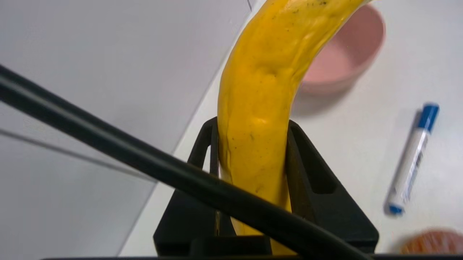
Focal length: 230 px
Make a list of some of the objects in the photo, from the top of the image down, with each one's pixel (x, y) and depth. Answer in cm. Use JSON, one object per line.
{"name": "pink bowl", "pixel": [336, 68], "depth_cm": 36.8}
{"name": "blue and white marker", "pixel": [399, 195], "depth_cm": 26.9}
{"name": "brown round food", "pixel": [435, 242], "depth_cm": 21.7}

